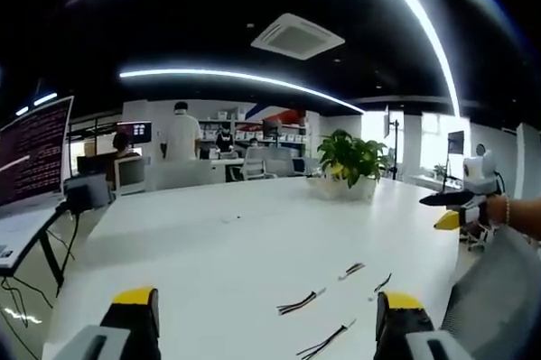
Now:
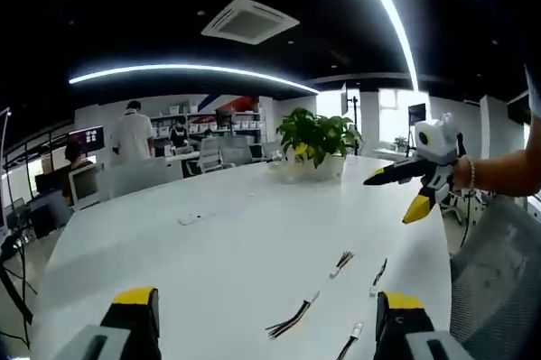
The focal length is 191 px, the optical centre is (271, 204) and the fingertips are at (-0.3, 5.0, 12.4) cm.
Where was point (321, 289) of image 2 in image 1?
[328, 287]
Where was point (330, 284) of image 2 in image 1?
[337, 285]
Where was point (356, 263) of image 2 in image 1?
[363, 272]
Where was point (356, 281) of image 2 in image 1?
[359, 287]
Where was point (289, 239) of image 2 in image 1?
[312, 245]
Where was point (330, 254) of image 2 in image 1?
[342, 263]
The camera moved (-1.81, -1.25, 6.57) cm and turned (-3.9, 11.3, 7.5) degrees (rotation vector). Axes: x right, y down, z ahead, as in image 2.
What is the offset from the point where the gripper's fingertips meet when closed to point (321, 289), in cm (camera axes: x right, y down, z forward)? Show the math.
In image 1: (328, 287)
Lens distortion: small
With the camera's turn undone = (328, 287) rotated by (3.9, -11.3, -7.5) degrees = (297, 264)
Parallax in y = 264 - 289 = -25 px
Pixels from centre = 264 - 204 = 60 px
Depth = (focal length * move down - pixels from centre * move ahead) / parallax = (191 * (-1.25) - 60 * 6.57) / (-25) = (-238.75 - 394.2) / (-25) = -632.95 / (-25) = 25.3 cm
Right of the camera: about 7.4 cm
Down from the camera: about 12.5 cm
From the fingertips = (right, down, depth) - fingertips = (7.4, 12.5, 25.3) - (-0.3, 5.0, 12.4) = (7.7, 7.5, 12.9) cm
Between the fingers? no
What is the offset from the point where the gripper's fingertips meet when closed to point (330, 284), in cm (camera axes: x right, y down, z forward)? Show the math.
In image 1: (337, 285)
Lens distortion: too large to triangulate
Depth by eye: about 25.3 cm
Right of the camera: about 8.6 cm
Down from the camera: about 11.7 cm
From the fingertips = (right, down, depth) - fingertips = (8.6, 11.7, 25.3) - (-0.3, 5.0, 12.4) = (8.9, 6.7, 12.9) cm
Between the fingers? no
